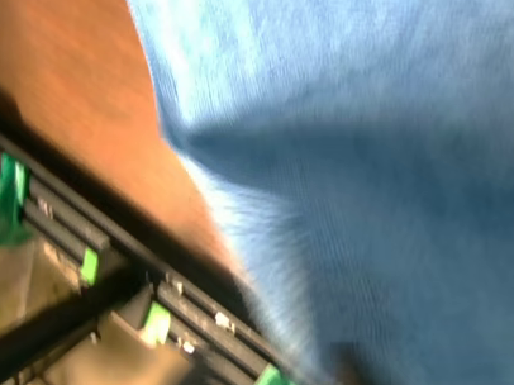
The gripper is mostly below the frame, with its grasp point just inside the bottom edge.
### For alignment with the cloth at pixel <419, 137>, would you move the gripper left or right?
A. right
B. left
A

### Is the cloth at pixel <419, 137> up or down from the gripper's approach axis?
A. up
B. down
A

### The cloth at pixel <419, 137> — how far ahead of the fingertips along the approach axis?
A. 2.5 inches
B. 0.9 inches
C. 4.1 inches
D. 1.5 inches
C

